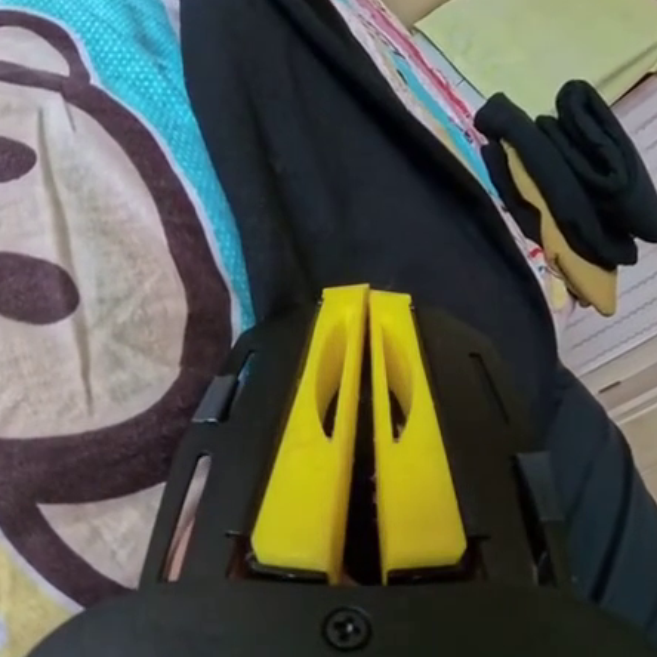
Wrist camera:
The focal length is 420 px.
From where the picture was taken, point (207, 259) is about 0.13 m away.
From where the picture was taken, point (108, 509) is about 0.07 m away.
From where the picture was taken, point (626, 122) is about 1.84 m away.
